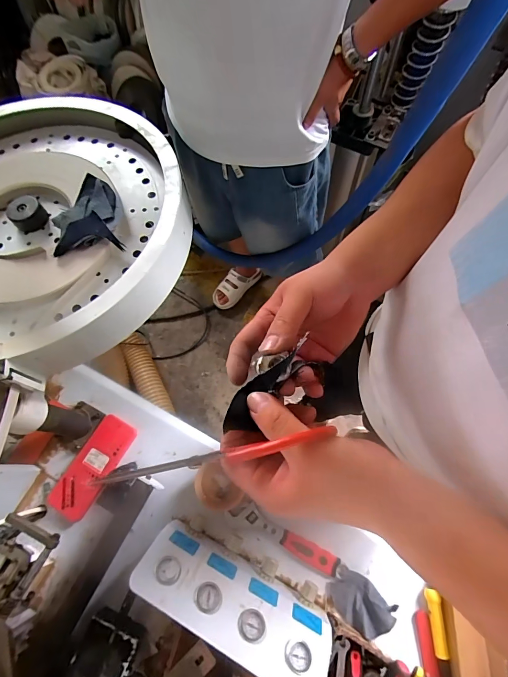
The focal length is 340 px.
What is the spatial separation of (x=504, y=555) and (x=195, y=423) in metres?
1.206

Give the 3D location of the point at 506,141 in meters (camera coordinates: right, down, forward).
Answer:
(0.175, -0.136, 0.233)

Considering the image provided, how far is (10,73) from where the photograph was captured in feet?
5.623

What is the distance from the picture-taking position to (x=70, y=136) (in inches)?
29.75

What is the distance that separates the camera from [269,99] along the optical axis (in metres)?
0.568

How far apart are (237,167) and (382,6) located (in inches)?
13.08

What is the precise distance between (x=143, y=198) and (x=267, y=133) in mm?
281

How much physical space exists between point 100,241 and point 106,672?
2.824 ft

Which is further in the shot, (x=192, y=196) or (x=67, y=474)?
(x=192, y=196)

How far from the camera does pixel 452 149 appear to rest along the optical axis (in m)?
0.347

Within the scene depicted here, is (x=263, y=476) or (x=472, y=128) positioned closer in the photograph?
(x=263, y=476)

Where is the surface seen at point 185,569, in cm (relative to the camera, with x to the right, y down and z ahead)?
(-12.8, 43.1, 62.6)

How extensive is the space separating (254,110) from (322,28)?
7.46 inches

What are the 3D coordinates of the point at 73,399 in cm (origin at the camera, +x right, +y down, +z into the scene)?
(-47.2, 15.9, 87.8)

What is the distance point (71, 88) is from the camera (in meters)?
1.561

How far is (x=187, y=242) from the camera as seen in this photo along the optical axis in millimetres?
673

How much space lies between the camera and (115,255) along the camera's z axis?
25.31 inches

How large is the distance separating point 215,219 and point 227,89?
510 millimetres

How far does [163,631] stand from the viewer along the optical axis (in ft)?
2.283

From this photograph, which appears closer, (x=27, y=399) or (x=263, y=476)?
(x=263, y=476)

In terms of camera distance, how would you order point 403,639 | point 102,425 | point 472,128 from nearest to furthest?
point 472,128, point 403,639, point 102,425

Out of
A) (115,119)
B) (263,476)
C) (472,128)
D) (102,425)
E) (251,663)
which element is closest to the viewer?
(263,476)

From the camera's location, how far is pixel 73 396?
87.9cm
